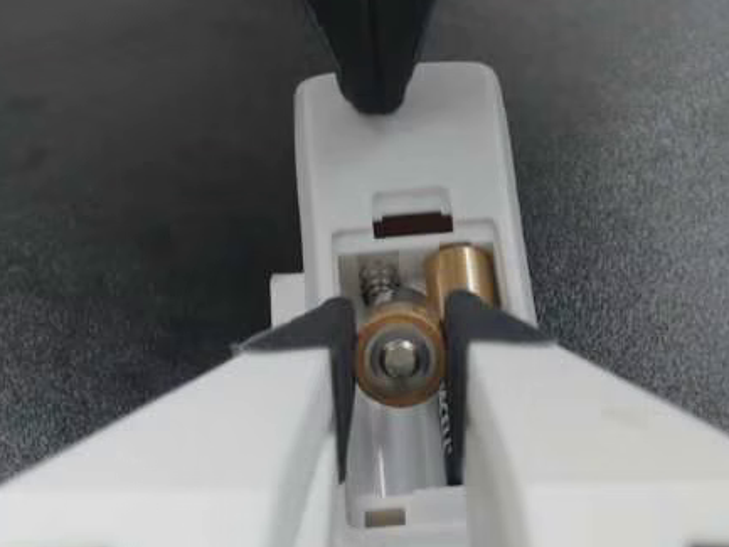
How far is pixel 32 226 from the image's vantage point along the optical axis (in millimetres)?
248

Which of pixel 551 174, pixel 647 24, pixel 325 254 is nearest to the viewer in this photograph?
pixel 325 254

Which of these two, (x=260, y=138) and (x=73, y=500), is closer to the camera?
(x=73, y=500)

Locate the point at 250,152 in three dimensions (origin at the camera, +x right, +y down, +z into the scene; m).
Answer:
(-0.027, -0.029, 0.258)

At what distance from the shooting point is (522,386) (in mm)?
87

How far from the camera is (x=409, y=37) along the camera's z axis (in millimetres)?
210

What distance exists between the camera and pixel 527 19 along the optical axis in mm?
279

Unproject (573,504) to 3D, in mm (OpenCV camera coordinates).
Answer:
(13, 14, 65)

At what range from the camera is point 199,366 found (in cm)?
22.4

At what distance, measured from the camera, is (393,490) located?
0.590 feet

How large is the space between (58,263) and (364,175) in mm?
74

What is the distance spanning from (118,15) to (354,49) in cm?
10.2

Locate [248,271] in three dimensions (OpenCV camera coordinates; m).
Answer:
(-0.026, 0.000, 0.238)

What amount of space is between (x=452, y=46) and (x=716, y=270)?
89 millimetres

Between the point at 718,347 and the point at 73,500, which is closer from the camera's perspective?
the point at 73,500

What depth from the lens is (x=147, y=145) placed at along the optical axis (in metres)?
0.260

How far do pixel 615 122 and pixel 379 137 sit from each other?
6.7 cm

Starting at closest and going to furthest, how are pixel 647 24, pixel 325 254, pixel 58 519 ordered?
pixel 58 519
pixel 325 254
pixel 647 24

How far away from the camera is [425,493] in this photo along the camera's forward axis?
0.180m

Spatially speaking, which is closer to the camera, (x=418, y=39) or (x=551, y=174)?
(x=418, y=39)

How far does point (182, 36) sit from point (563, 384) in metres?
0.216

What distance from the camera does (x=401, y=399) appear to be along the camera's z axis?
130mm

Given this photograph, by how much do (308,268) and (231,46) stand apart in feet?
0.298
